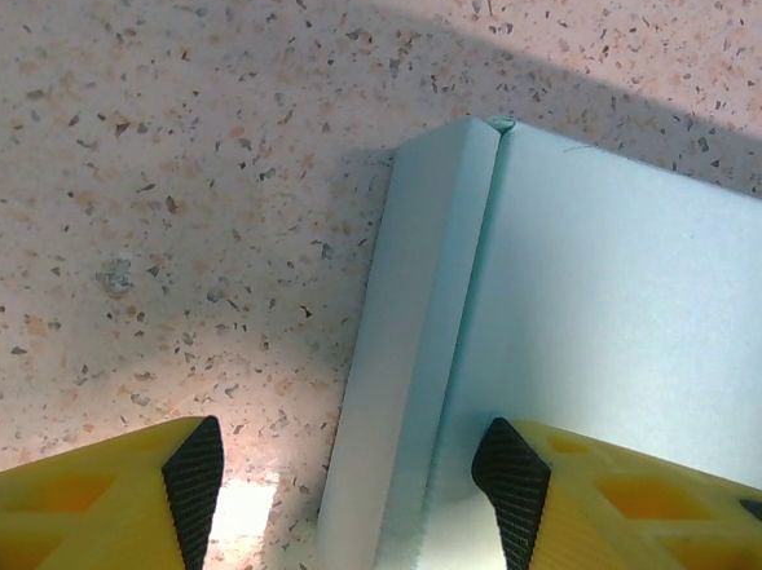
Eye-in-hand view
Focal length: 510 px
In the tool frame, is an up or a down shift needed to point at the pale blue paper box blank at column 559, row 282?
up
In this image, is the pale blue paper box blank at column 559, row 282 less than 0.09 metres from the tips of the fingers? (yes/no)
yes
